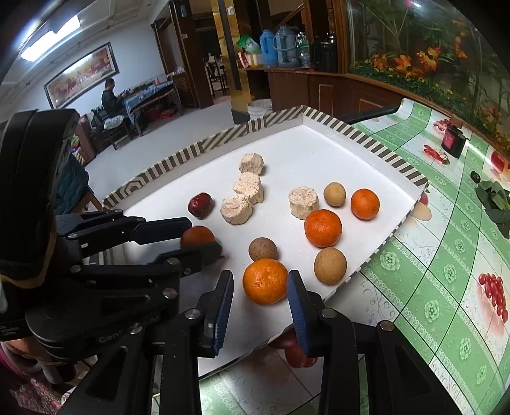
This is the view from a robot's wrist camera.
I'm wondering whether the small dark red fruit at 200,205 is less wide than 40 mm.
Yes
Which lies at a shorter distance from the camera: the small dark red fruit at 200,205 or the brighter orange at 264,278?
That would be the brighter orange.
